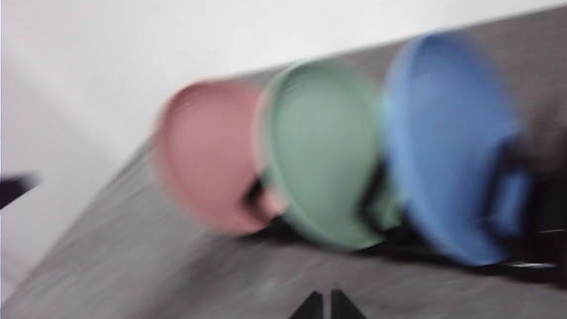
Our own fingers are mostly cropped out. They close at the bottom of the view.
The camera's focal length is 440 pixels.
From the wrist camera, does the blue plate at pixel (x=450, y=145) show up left or right of the gripper? Tell me briefly.
Looks like right.
How far ahead, along the approach direction, is the blue plate at pixel (x=450, y=145) from the gripper fingers? Answer in a sentence.
The blue plate at pixel (x=450, y=145) is 281 mm ahead.
